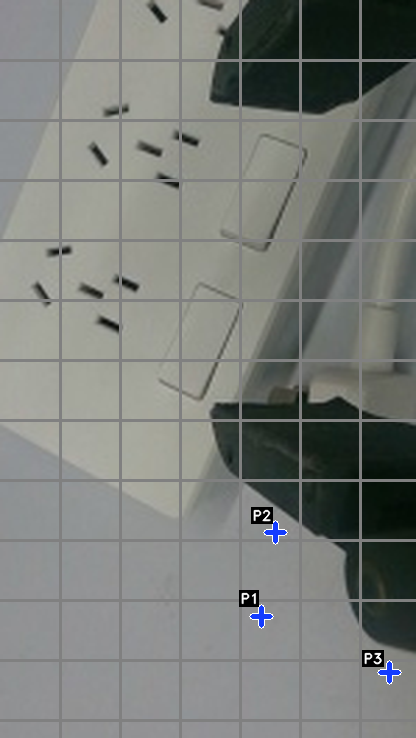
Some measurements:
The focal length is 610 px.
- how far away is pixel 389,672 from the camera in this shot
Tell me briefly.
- I'd estimate 0.184 m.
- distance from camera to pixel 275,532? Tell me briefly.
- Roughly 0.191 m.
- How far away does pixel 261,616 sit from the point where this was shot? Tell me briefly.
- Estimated at 0.194 m.
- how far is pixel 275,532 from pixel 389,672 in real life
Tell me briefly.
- Best guess: 0.051 m.
